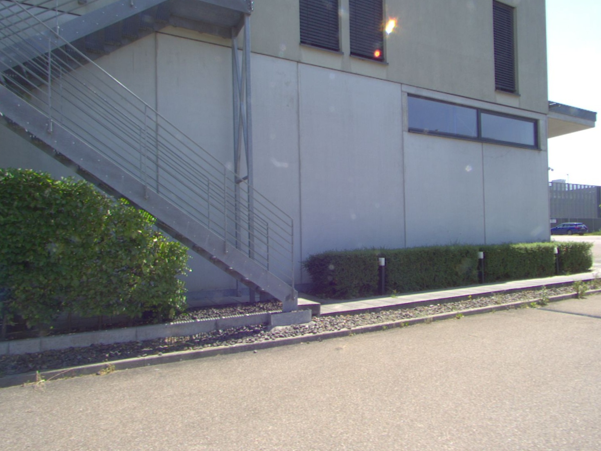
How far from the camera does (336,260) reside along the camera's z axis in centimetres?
755

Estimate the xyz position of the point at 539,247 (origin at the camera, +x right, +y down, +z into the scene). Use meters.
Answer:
(6.24, 0.56, 10.22)

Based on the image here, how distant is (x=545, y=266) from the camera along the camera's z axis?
1031cm

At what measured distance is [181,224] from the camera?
17.7ft

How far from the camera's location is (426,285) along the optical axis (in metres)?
8.54

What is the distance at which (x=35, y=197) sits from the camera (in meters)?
4.82

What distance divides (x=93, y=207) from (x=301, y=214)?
178 inches

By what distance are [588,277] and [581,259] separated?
42.3 inches

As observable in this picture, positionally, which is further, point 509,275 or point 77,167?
point 509,275

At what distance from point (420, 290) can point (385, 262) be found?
1110mm

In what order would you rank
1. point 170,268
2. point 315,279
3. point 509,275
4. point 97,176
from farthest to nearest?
point 509,275
point 315,279
point 170,268
point 97,176

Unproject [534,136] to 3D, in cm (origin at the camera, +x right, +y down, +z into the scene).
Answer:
(754, -275, 1261)

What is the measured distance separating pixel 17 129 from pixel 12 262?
196 cm

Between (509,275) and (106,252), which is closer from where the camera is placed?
(106,252)

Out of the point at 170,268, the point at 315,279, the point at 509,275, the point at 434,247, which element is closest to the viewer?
the point at 170,268

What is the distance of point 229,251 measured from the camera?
5651 millimetres

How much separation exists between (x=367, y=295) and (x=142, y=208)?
4.47 metres

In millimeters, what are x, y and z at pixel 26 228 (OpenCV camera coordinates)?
(-3038, 28, 4610)

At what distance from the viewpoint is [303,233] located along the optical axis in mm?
8709

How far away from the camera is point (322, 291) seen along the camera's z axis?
8.13 m

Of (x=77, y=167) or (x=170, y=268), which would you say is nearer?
(x=170, y=268)

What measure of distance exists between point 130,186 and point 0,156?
2915 mm

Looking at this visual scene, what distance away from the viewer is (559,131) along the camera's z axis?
14302mm
